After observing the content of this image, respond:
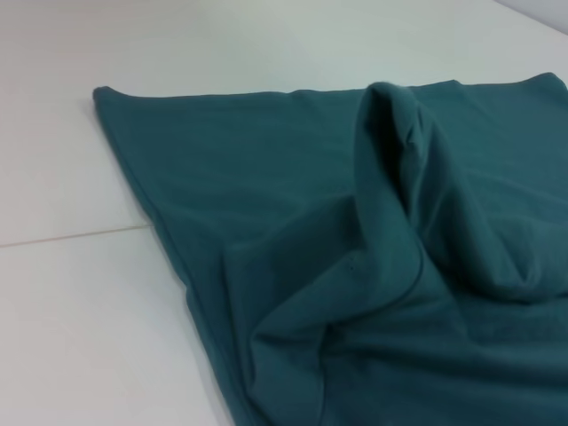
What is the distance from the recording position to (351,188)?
1.278 ft

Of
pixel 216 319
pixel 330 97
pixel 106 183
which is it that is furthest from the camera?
pixel 330 97

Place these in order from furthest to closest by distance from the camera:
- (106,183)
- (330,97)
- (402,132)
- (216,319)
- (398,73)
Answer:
1. (398,73)
2. (330,97)
3. (106,183)
4. (216,319)
5. (402,132)

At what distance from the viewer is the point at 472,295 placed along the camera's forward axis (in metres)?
0.310

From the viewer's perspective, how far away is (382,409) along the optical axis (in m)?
0.240

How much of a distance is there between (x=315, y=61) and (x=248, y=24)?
118 mm

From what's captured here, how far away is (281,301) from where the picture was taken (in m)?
0.278

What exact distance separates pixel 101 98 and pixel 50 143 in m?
0.073

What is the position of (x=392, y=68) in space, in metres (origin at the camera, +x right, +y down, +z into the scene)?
(0.129, -0.167, 0.613)

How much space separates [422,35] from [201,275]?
1.905 feet

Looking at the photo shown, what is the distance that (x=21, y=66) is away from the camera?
462mm

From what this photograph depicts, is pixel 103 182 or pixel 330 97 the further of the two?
pixel 330 97

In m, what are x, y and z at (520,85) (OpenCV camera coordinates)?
(0.275, -0.150, 0.621)

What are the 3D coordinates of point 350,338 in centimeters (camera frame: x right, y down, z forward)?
(3.4, 5.8, 25.9)

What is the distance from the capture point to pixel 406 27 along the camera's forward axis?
0.757 m

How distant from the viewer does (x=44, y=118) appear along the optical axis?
0.398 meters

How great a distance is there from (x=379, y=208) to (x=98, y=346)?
13.9 centimetres

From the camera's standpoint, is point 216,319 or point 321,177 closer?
point 216,319

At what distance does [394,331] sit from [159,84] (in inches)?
12.33

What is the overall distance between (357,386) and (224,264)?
0.098 meters

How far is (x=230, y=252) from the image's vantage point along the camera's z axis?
0.309m

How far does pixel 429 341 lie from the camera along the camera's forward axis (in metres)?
0.278

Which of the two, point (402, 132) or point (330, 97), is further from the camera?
point (330, 97)
